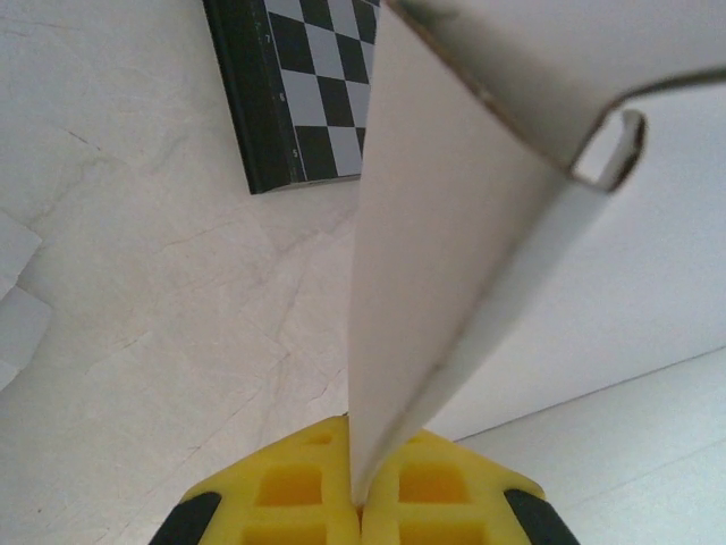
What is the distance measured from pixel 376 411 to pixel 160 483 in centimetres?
26.1

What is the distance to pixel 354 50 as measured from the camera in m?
0.394

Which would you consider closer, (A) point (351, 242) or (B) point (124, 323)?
(B) point (124, 323)

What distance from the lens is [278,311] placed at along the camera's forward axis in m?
0.345

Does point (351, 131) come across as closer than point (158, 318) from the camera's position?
No

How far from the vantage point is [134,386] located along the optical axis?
0.249 meters

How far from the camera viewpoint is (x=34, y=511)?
206mm

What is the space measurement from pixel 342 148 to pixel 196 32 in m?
0.132

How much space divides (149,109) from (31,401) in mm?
176

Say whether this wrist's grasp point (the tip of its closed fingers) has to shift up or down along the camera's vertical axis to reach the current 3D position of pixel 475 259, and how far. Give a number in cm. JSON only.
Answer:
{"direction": "up", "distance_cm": 3.6}

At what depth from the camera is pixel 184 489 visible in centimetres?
26.7

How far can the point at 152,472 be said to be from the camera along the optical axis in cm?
25.2

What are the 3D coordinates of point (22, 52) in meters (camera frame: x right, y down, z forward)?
(-0.166, -0.110, 0.219)

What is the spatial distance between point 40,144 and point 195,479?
20.8 cm

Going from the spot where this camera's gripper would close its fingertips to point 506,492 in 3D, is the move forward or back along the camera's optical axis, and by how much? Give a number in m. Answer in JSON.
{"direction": "back", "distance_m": 0.031}

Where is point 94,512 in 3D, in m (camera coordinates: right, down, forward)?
(-0.134, 0.122, 0.226)

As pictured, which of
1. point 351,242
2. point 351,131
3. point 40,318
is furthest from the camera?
point 351,242

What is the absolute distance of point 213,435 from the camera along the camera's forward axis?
0.944 ft

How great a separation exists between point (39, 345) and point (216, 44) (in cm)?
23.0

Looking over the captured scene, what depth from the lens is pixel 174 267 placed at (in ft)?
0.906

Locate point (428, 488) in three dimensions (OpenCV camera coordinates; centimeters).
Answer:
(1.2, 3.5, 7.2)

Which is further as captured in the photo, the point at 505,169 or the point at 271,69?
the point at 271,69

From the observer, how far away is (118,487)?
0.237m

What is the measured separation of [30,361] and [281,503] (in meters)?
0.201

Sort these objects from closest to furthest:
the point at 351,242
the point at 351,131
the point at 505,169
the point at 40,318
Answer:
the point at 505,169 < the point at 40,318 < the point at 351,131 < the point at 351,242

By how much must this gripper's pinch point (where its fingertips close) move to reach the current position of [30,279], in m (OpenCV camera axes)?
(-0.159, -0.032, 0.120)

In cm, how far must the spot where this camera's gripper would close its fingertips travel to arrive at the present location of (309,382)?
28.1
